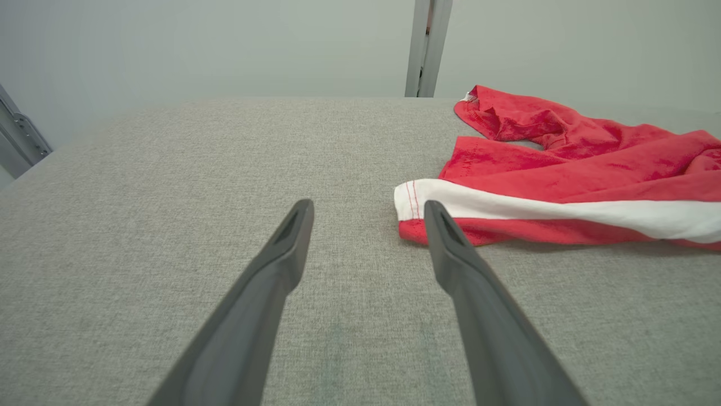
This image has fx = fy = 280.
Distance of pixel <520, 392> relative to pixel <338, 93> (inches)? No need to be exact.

Approx. 27 in

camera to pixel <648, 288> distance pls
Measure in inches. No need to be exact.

Approx. 7 in

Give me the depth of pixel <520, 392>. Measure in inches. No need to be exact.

Approx. 2 in

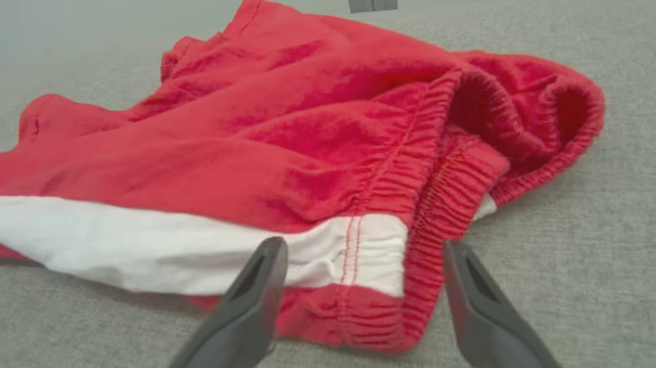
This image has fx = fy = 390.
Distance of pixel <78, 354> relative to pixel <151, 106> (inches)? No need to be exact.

Approx. 5 in

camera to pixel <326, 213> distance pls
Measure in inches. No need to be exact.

Approx. 5 in

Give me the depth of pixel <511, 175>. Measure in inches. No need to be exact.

Approx. 5 in

